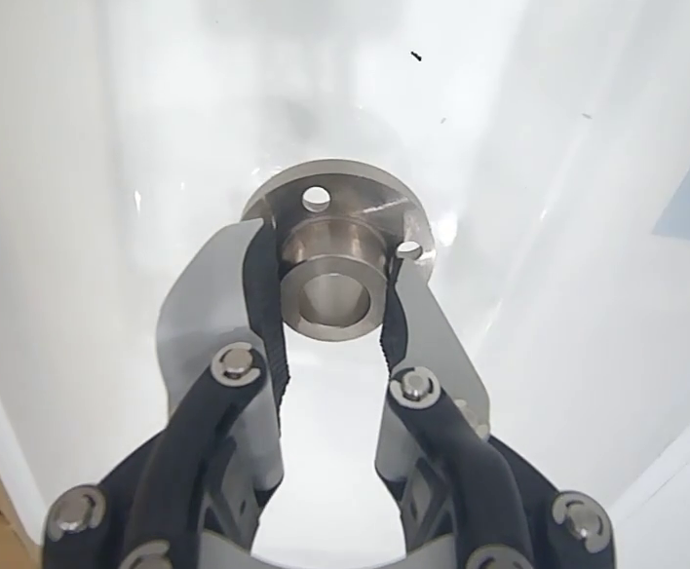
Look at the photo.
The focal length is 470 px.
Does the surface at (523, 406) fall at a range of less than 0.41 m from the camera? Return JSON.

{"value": true}

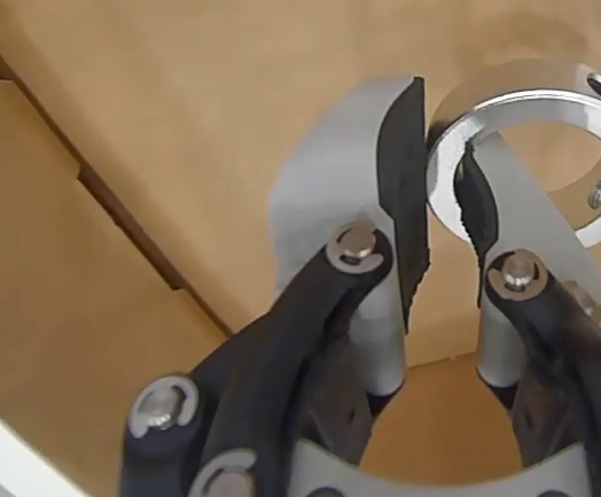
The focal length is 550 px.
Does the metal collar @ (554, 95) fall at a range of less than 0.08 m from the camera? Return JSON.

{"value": false}

